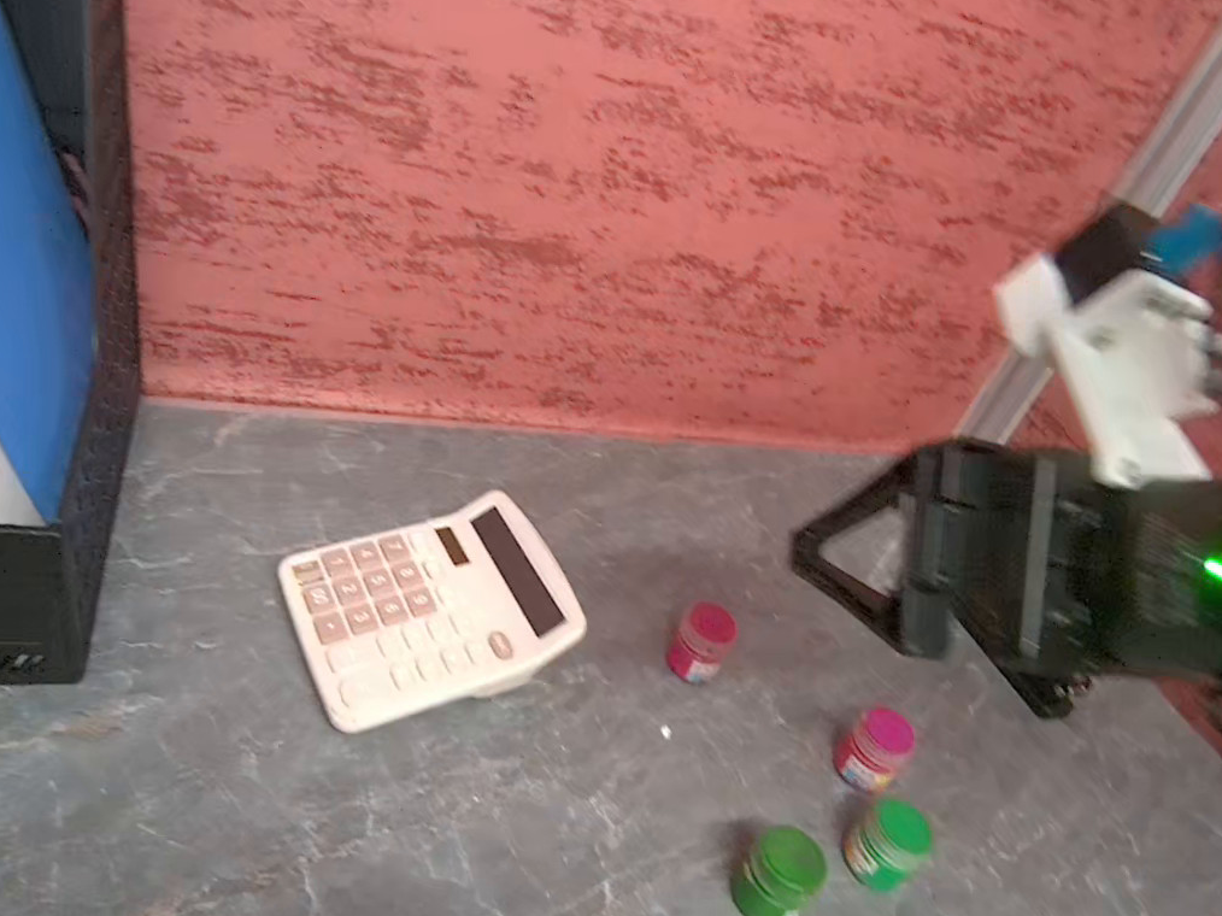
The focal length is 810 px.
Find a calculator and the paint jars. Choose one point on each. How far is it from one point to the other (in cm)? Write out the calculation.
Calculator: pixel (430, 608), depth ≈ 45.2 cm
Paint jars: pixel (874, 750), depth ≈ 46.2 cm
Gap in the image plane ≈ 26.1 cm
Depth gap = 46.2 − 45.2 = 1.0 cm
Distance = √(gap in the image plane² + depth gap²) = √(26.1² + 1.0²) = 26.1 cm
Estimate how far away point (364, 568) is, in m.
0.466
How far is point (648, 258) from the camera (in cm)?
62.1
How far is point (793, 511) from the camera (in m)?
0.678
